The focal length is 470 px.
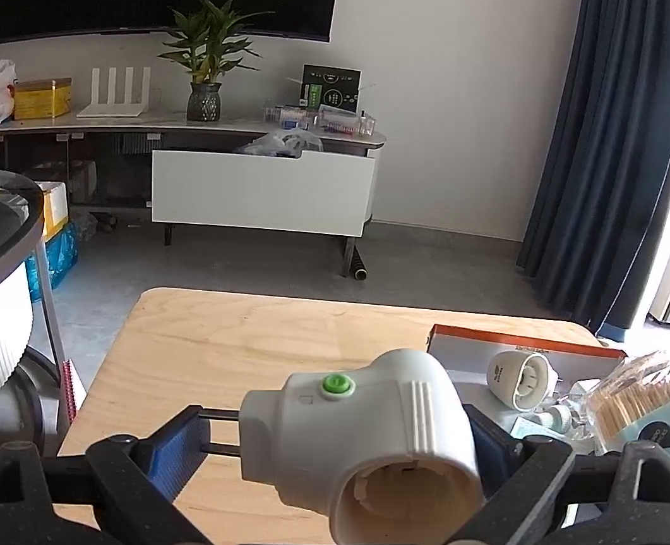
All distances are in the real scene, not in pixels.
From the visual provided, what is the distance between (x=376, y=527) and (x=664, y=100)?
56.64 inches

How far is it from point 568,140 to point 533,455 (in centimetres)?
170.4

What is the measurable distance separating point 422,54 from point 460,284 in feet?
2.74

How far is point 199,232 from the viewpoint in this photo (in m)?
1.68

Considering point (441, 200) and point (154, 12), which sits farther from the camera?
point (441, 200)

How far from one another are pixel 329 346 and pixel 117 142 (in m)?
1.33

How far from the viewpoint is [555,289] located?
1.51 metres

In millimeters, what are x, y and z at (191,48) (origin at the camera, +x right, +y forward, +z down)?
(-432, 1280, -687)

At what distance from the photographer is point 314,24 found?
144.3 cm

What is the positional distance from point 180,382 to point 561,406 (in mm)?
340

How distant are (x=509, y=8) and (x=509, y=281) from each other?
1040mm

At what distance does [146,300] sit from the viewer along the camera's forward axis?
1.684ft

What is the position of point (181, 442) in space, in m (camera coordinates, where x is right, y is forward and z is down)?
(-0.040, 0.112, 0.044)

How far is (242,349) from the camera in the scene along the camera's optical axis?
1.477 feet

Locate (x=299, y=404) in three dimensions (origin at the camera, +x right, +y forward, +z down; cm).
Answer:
(-0.9, 11.8, 3.4)

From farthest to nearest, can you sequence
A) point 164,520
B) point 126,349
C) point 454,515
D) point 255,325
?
point 255,325 > point 126,349 > point 454,515 > point 164,520

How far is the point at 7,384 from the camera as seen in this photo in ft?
2.65

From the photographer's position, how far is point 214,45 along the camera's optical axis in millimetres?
1288

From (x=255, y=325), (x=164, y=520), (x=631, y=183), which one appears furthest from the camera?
(x=631, y=183)

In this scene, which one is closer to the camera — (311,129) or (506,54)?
(311,129)

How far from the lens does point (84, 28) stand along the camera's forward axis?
1.34m

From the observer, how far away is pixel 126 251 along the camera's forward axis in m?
1.48
